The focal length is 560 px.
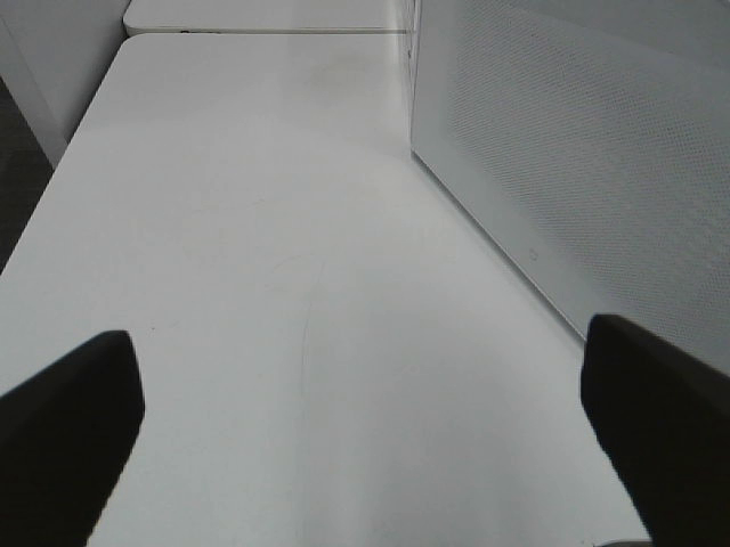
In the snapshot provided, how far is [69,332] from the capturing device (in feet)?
1.392

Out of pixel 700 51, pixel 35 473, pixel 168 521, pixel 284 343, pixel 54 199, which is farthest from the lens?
pixel 54 199

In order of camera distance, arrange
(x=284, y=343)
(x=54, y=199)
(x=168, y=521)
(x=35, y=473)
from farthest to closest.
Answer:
(x=54, y=199)
(x=284, y=343)
(x=168, y=521)
(x=35, y=473)

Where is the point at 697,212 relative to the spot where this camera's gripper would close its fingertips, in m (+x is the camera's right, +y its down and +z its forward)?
(0.169, -0.050, 0.166)

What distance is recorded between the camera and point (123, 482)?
350mm

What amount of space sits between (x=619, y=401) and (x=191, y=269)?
0.402m

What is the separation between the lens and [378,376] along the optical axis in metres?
0.397

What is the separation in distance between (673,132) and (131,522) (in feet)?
1.206

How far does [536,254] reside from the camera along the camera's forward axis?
42.9 centimetres

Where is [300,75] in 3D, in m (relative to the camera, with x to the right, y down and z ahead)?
(-0.073, -0.201, 0.657)

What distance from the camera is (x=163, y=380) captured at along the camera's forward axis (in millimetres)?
397

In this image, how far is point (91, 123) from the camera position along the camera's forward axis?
1.962 feet

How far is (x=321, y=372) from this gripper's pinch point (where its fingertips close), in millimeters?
285

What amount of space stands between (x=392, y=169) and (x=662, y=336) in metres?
0.286

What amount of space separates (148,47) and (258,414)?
0.521 m

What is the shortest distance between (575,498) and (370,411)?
0.442 feet

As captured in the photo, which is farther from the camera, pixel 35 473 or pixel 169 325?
pixel 169 325

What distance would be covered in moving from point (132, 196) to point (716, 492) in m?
0.520

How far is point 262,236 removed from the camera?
1.599ft

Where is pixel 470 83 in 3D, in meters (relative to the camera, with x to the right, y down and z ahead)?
(0.081, -0.125, 0.427)

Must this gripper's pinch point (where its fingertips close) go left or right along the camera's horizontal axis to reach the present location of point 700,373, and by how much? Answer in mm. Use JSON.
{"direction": "right", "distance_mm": 55}

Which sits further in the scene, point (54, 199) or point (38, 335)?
point (54, 199)

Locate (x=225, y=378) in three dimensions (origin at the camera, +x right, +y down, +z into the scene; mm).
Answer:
(-97, 92, 396)

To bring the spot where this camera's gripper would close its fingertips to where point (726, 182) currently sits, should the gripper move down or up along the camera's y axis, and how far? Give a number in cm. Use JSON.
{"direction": "up", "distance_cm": 6.3}

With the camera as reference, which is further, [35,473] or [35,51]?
[35,51]

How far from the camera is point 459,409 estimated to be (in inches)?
14.94

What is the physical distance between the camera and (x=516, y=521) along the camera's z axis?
0.334m
